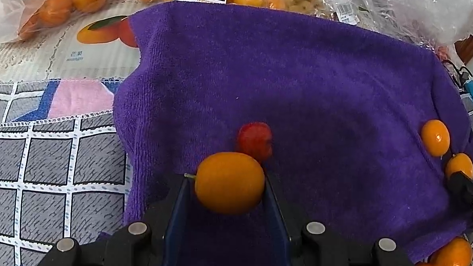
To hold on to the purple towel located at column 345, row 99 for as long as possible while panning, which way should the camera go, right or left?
right

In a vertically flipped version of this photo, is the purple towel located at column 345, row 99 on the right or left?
right

